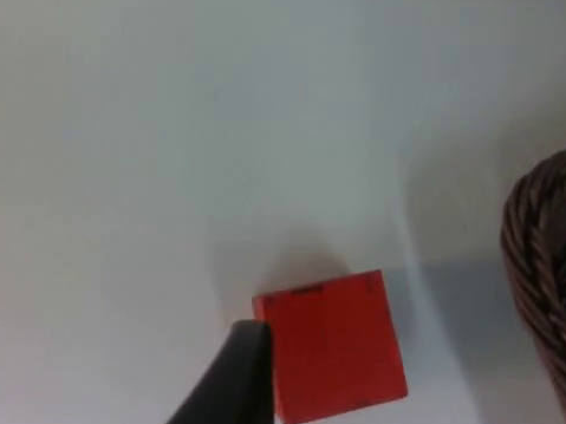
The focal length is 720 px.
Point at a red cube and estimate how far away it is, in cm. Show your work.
Location: (338, 361)
Edges: (316, 284), (344, 411)
Size in pixels = sqrt((344 - 316)**2 + (411 - 284)**2) = 130 px
Actual size ~ 4.7 cm
Distance from the camera = focal length * actual size / size in pixels = 720 * 4.7 / 130 = 26.0 cm
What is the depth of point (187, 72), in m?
0.340
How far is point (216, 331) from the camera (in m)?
0.317
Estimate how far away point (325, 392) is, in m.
0.270
